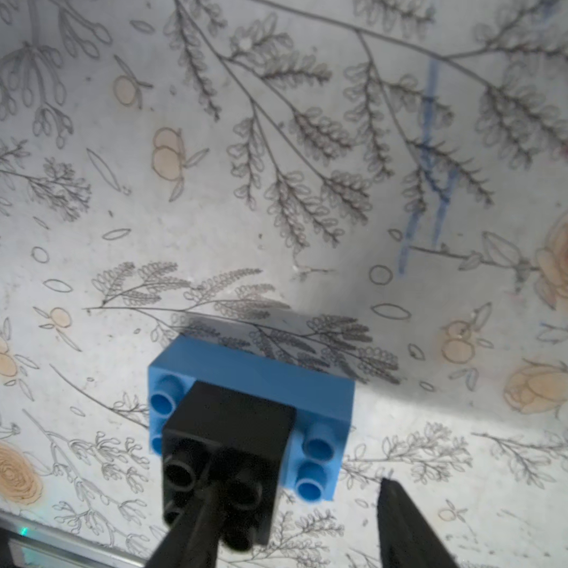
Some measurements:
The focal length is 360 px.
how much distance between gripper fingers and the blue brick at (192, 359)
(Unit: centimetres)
The blue brick at (192, 359) is 5.2 centimetres away.
